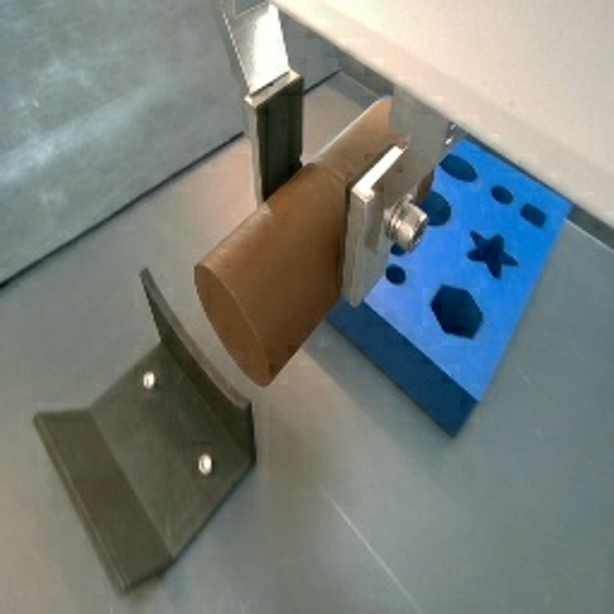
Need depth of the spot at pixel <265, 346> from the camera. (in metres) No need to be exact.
Approximately 0.12 m.
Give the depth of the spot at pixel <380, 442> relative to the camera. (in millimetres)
The spot at pixel <380, 442> sits about 304 mm away.
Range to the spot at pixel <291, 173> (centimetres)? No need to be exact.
It's about 15 cm away.
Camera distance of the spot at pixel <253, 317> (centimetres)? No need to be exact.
It's 11 cm away.
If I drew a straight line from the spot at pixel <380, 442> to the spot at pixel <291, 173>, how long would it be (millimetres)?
Looks like 210 mm.
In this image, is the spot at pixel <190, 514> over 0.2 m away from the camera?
Yes.
